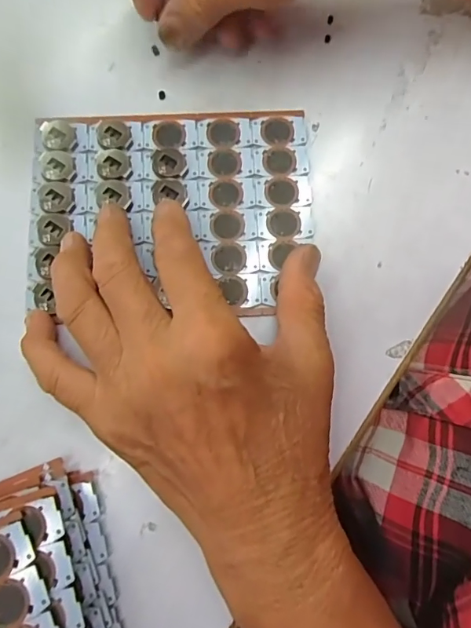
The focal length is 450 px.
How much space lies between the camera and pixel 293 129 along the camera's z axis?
25.2 cm

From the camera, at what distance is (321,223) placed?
0.794 ft

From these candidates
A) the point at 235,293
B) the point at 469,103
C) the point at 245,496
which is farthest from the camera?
the point at 469,103

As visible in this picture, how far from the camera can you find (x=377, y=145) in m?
0.25

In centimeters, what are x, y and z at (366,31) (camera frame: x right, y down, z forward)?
(7.8, -16.9, 27.0)

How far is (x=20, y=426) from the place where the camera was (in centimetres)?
21.7

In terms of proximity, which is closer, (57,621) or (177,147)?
(57,621)

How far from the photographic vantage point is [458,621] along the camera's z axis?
188 mm

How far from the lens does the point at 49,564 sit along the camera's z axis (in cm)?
18.4

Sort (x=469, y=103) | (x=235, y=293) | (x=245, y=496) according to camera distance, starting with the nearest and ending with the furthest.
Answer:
(x=245, y=496), (x=235, y=293), (x=469, y=103)

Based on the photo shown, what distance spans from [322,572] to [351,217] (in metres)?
0.17

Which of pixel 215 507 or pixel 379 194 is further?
pixel 379 194

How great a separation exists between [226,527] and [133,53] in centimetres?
25.7

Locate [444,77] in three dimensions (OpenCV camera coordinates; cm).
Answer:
(12.2, -13.8, 26.3)

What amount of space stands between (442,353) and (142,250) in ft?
0.57

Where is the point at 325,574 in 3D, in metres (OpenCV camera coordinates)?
(0.034, 0.097, 0.168)

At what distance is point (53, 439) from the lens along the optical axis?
0.21 m

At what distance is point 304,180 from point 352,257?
0.05 meters

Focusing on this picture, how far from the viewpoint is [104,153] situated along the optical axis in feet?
0.80

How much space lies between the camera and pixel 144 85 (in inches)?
10.15

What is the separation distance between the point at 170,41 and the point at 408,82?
138 millimetres

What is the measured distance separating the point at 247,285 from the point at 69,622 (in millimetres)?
165

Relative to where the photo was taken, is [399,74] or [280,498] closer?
[280,498]
